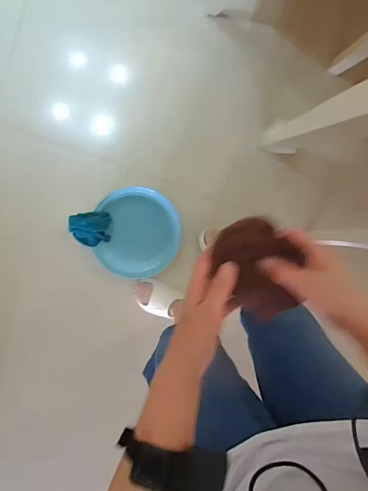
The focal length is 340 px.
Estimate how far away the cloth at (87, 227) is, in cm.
104.5
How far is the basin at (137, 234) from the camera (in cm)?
103.1
